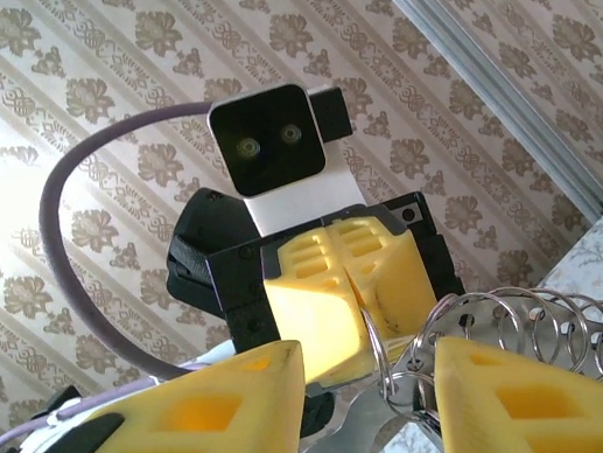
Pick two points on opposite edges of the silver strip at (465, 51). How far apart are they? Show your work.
Actual size ≈ 5.0 cm
Edges: (452, 64), (476, 42)
Size in the image = √((476 − 452)² + (64 − 42)²) = 33 px
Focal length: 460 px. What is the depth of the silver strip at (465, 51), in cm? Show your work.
Depth = focal length × actual size ÷ size in the image = 460 × 5.0 ÷ 33 = 69.7 cm
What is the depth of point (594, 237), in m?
0.72
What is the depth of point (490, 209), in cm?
78.5
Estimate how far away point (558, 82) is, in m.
0.63
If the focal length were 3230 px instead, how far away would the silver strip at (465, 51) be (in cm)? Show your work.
Depth = focal length × actual size ÷ size in the image = 3230 × 5.0 ÷ 33 = 489.4 cm
